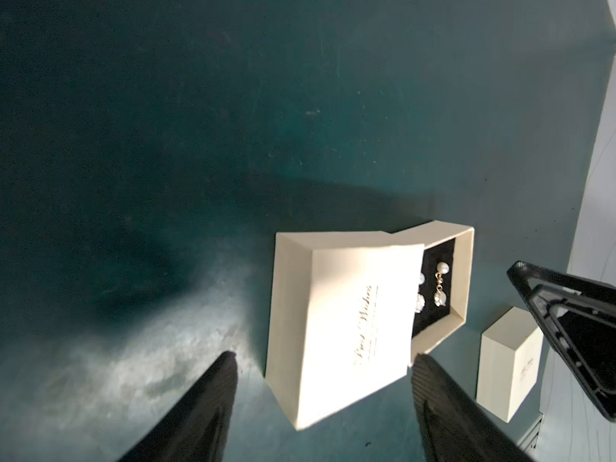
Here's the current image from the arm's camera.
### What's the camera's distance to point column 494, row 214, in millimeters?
260 mm

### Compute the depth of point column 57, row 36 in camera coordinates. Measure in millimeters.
83 mm

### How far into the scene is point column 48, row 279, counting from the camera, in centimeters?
9.4 cm

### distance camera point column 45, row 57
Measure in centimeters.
8.3 cm

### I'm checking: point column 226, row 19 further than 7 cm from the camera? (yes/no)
Yes

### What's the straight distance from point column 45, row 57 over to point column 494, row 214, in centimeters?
33.0 cm

